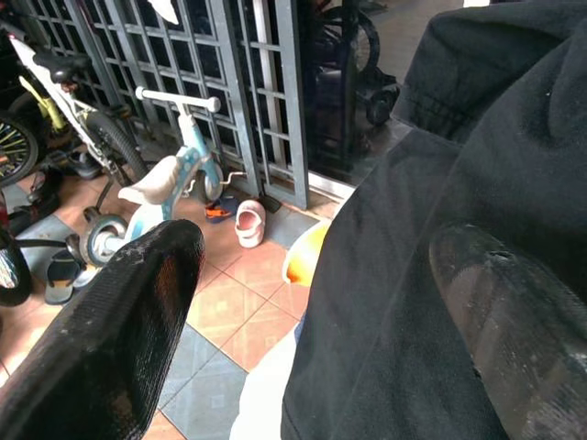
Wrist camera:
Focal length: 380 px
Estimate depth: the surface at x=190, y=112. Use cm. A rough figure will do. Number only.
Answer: 112
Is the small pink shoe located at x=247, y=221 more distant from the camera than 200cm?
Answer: No.
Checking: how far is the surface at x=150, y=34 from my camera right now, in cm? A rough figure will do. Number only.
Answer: 118
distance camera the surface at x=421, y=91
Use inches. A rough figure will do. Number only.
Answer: 7
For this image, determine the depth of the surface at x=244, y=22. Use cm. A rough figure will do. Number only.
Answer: 97
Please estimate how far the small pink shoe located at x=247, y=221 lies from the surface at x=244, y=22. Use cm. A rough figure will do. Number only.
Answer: 57
